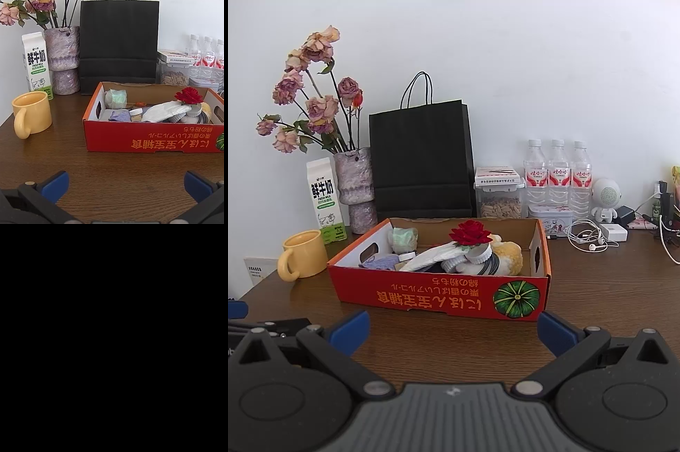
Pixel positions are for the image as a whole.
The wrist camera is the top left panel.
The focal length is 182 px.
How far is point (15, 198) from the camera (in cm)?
7.8
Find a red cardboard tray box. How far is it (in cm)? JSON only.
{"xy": [161, 139], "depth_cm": 33.1}
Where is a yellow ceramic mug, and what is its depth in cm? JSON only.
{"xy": [33, 115], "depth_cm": 37.8}
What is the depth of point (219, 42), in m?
0.609
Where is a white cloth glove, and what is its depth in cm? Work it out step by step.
Position in the image: (164, 111)
Endpoints: (141, 118), (186, 105)
Span in pixels = √((186 − 141)² + (118 − 105)²) = 47 px
Real span ≈ 9.9 cm
Depth = focal length × real span ÷ span in pixels = 182 × 9.9 ÷ 47 = 38.3 cm
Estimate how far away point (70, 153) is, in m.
0.348
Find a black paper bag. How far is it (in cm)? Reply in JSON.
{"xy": [119, 43], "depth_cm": 53.9}
